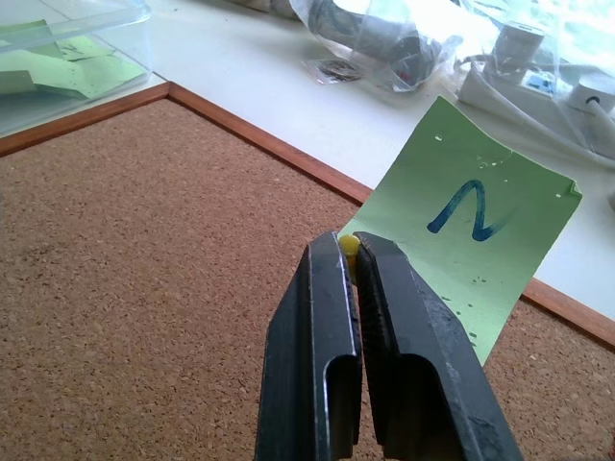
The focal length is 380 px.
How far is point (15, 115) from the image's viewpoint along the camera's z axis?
0.27 meters

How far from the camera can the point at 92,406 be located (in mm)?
146

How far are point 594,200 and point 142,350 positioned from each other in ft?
1.08

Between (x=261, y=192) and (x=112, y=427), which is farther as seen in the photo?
(x=261, y=192)

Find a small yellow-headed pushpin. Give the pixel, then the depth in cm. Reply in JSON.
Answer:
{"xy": [348, 244], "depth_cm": 9.2}

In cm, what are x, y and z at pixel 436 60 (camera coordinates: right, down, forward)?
(14.2, -17.9, 39.6)

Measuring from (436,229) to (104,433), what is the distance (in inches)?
5.63

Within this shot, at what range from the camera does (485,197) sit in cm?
12.9

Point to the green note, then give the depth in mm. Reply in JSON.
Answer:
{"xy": [461, 226], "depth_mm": 132}

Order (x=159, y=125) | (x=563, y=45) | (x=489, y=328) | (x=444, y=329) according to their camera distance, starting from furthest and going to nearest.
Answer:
(x=563, y=45) → (x=159, y=125) → (x=489, y=328) → (x=444, y=329)

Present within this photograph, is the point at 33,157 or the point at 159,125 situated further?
the point at 159,125

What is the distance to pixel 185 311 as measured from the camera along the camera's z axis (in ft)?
0.59

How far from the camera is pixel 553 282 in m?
0.22

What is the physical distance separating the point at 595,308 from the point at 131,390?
9.47 inches

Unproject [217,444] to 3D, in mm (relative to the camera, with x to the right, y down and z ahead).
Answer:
(-32, 82, 142)

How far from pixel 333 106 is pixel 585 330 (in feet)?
0.83

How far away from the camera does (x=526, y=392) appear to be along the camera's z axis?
0.561 ft

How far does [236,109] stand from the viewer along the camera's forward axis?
319mm

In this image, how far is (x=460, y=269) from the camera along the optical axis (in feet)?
0.45
